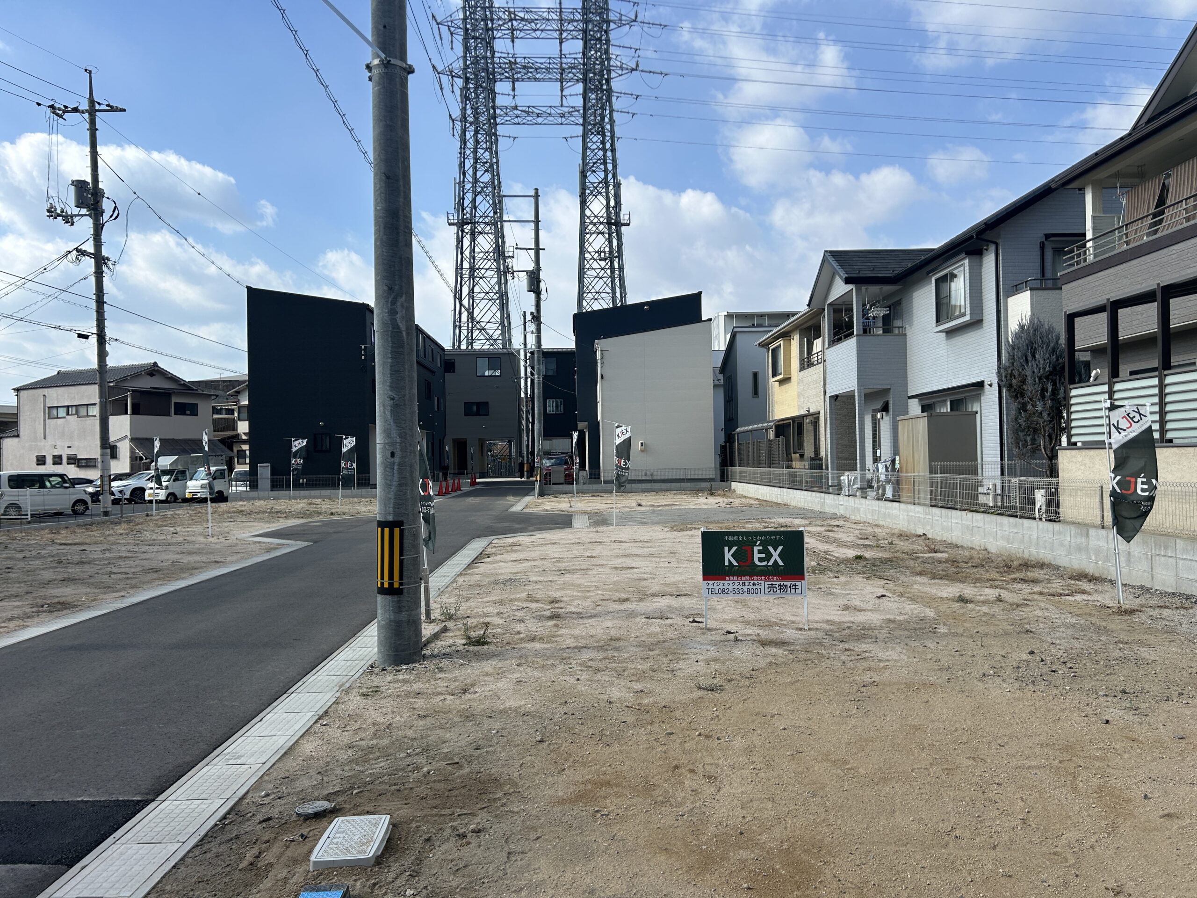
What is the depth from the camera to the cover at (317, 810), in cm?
417.3
